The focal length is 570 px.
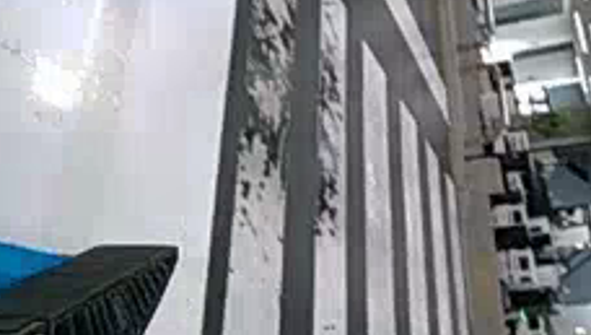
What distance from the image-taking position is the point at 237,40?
2316mm

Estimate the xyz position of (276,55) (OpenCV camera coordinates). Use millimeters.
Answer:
(-86, -526, 2644)

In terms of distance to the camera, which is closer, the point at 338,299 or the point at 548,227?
the point at 338,299

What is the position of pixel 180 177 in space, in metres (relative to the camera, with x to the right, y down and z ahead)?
(-0.113, 0.009, 0.587)

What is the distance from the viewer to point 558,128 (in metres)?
8.715

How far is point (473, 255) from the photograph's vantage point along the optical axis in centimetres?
710.5

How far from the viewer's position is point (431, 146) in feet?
19.022

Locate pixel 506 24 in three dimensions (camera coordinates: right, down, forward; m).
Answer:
(3.361, -2.262, 8.455)

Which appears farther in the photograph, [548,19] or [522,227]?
[522,227]

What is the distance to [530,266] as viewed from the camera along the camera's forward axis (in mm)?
9273

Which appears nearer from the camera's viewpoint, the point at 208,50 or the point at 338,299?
the point at 208,50

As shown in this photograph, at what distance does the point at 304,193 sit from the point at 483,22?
6.958 meters

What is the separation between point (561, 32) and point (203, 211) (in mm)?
9002

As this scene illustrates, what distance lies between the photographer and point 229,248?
207.8 cm

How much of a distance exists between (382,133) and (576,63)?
584.4cm

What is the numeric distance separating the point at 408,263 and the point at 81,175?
13.219 ft

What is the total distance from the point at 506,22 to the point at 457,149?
279.7 cm

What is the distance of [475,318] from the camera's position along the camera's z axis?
6763 mm

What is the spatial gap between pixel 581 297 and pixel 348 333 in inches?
328.11

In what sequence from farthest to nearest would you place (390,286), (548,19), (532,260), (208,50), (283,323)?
1. (532,260)
2. (548,19)
3. (390,286)
4. (283,323)
5. (208,50)

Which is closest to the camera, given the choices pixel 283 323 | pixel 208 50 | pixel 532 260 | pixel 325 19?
pixel 208 50

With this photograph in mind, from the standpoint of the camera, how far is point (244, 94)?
2320 millimetres

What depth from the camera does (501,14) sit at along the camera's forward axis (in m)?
8.422
